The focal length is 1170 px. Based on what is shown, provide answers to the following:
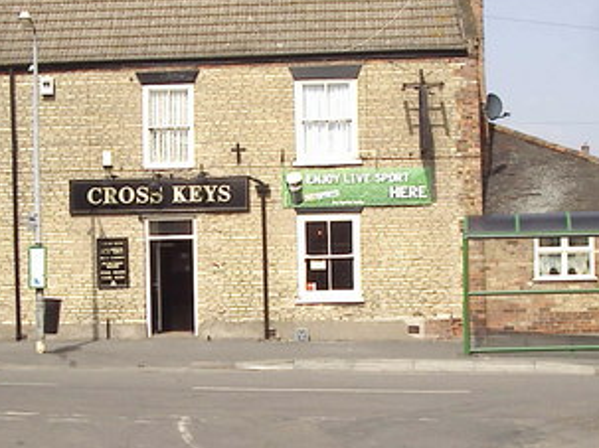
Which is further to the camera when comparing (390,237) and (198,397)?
(390,237)

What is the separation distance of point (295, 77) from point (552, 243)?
23.9 ft

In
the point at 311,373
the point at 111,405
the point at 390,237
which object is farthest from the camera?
the point at 390,237

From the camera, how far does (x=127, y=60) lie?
92.2 ft

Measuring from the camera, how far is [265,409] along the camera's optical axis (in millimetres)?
16365

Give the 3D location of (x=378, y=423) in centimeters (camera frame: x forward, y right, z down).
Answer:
(1519, 103, 260)

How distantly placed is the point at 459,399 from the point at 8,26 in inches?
658

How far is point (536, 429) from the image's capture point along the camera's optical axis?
14.8 meters

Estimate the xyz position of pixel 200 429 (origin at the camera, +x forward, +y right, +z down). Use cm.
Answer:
(1458, -123, 257)

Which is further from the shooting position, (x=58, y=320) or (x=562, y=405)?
(x=58, y=320)

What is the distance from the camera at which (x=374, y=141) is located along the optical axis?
2756cm

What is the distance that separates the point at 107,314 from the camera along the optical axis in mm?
27563

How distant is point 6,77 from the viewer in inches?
1111

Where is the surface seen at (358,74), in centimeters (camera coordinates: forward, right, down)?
(2778, 140, -354)

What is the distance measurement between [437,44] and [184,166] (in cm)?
659

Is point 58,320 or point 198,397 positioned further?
point 58,320

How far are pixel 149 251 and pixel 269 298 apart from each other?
10.2 feet

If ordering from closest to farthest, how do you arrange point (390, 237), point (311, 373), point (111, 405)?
1. point (111, 405)
2. point (311, 373)
3. point (390, 237)

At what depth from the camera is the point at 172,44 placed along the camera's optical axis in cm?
2839

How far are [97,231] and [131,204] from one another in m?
1.04

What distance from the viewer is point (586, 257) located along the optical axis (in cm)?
2790

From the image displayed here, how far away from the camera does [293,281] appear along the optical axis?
27.5 m

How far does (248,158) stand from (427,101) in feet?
14.5
